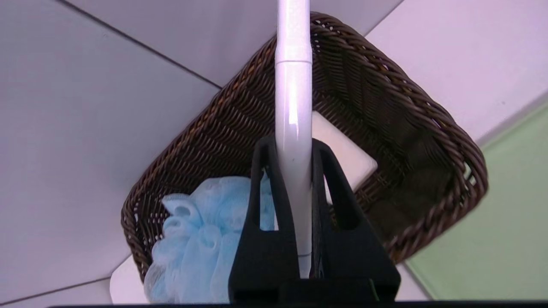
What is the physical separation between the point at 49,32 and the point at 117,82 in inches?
1.99

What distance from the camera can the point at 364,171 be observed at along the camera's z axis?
0.251m

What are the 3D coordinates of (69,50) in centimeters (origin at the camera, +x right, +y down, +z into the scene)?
(-12.9, -6.6, 17.2)

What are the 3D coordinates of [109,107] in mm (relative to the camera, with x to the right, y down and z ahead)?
(-130, -39, 217)

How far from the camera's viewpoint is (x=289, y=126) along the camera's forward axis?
0.111 metres

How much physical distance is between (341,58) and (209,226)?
0.179 meters

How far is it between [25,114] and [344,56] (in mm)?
237

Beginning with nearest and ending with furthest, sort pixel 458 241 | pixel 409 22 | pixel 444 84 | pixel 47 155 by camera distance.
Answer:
pixel 47 155, pixel 458 241, pixel 444 84, pixel 409 22

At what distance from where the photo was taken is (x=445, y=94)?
27.0cm

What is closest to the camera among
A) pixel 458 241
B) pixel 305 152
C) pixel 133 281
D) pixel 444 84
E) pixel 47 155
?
pixel 305 152

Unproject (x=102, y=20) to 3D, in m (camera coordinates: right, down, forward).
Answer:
(-0.106, -0.084, 0.170)

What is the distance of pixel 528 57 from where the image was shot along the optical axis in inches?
9.52

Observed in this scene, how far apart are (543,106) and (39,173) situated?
1.404 ft

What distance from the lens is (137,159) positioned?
10.92 inches

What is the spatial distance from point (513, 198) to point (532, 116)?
71 mm

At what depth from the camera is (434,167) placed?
20.2 cm

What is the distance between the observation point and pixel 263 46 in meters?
0.248

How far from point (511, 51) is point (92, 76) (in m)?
0.351

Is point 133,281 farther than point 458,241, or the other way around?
point 133,281

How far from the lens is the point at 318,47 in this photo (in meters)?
0.248

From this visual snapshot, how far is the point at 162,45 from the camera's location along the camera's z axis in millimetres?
202

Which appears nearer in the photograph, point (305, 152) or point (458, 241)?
point (305, 152)
